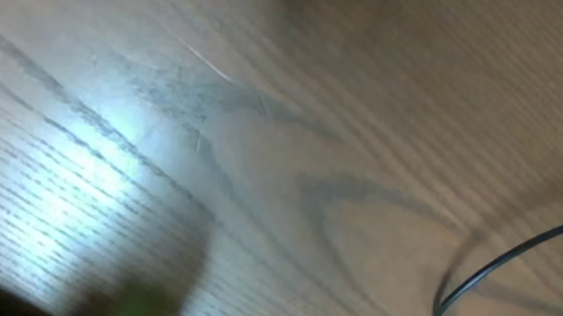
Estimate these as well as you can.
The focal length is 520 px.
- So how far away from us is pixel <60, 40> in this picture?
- I'd estimate 26.8 cm.
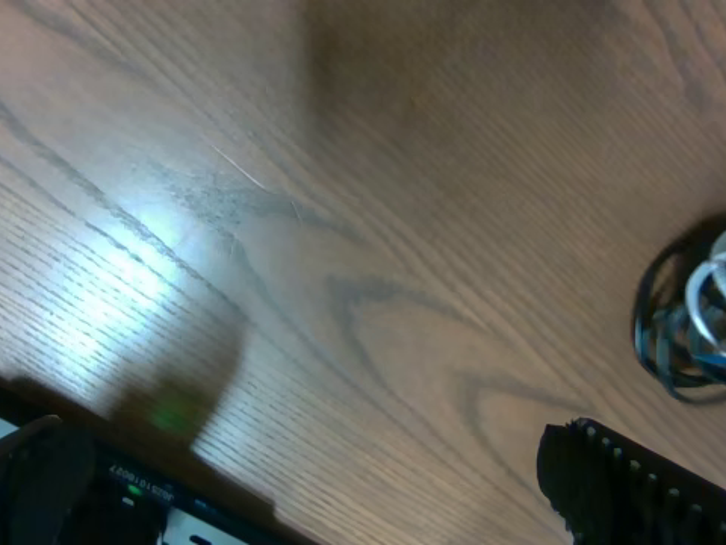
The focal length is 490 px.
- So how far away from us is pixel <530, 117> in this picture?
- I'd estimate 29.2 cm.
